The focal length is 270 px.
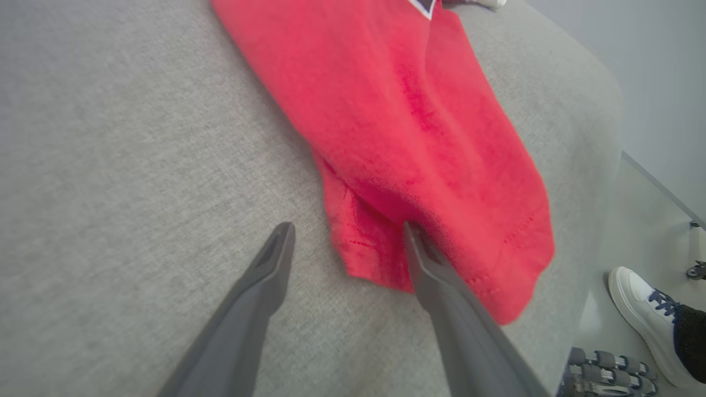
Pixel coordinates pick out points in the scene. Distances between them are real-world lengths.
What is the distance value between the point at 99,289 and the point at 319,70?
10.8cm

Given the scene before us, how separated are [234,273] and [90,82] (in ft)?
0.332

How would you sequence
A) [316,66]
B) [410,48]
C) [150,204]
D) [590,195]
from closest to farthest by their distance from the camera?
[150,204] → [316,66] → [410,48] → [590,195]

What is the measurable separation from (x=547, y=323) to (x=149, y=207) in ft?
0.598

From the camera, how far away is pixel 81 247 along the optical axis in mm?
79

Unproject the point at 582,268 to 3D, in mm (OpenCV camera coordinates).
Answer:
(142, 47, 163)

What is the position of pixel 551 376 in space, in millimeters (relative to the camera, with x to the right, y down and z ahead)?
(93, 86, 121)

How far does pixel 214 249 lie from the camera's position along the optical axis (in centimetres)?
9.2

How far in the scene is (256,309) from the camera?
0.068 m

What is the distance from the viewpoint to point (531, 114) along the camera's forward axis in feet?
0.740

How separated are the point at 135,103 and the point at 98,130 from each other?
0.018 meters

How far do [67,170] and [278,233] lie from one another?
0.074 metres

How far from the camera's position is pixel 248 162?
112mm

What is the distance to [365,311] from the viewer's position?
101mm

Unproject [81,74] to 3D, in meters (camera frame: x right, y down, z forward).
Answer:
(-0.113, -0.049, 0.109)

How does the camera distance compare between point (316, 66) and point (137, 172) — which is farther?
point (316, 66)

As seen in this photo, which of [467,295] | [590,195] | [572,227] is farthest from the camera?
[590,195]

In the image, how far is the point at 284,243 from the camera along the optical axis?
89 millimetres

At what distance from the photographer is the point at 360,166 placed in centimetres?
10.5

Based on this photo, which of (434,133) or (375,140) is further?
(434,133)

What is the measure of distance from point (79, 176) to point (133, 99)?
39 millimetres

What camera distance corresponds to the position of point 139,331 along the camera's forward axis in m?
0.075

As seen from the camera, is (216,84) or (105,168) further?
(216,84)
